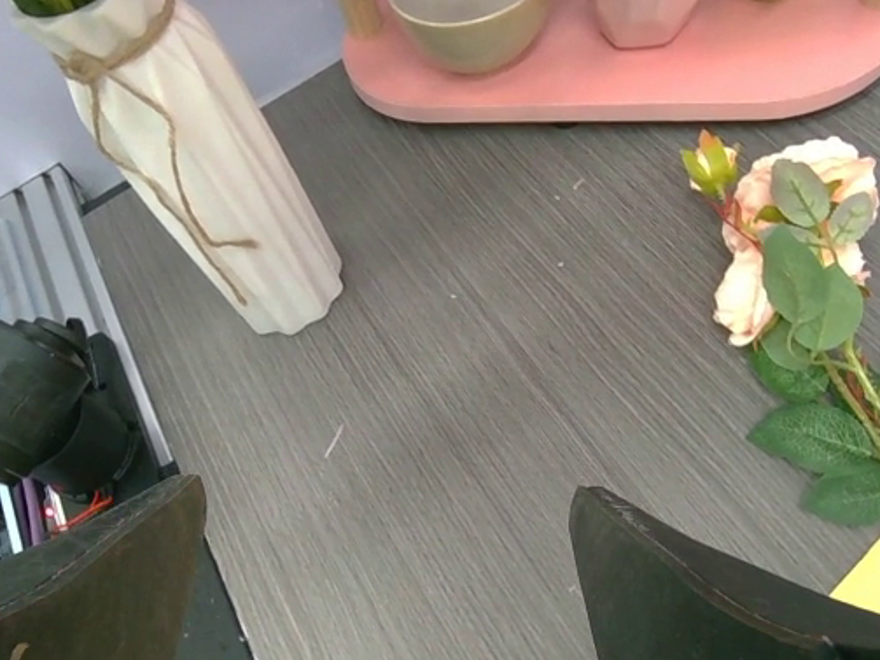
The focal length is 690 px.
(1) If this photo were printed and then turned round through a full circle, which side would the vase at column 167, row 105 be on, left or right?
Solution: Left
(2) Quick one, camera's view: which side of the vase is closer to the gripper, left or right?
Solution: Right
